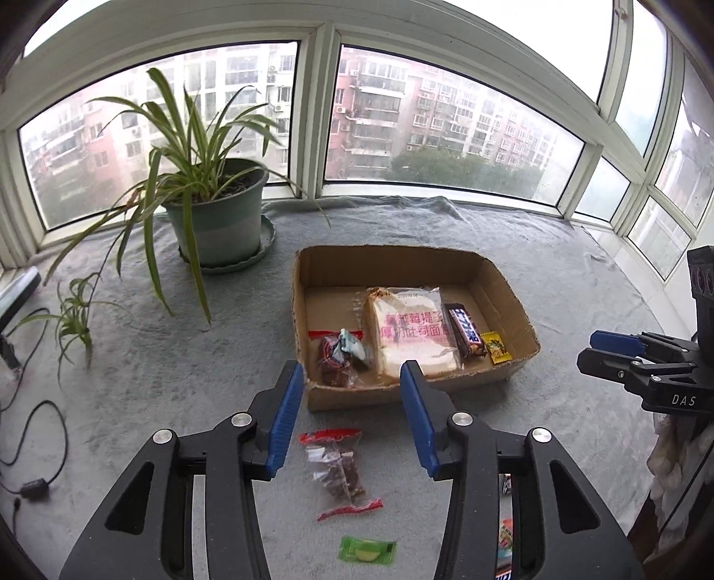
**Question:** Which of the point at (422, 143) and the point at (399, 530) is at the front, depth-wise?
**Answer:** point at (399, 530)

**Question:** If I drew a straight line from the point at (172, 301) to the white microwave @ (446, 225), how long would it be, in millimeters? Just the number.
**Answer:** No white microwave visible.

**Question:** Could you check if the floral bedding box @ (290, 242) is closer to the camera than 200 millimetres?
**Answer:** Not found.

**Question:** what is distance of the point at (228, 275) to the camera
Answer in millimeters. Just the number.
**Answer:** 344

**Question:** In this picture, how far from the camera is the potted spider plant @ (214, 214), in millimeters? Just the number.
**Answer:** 272

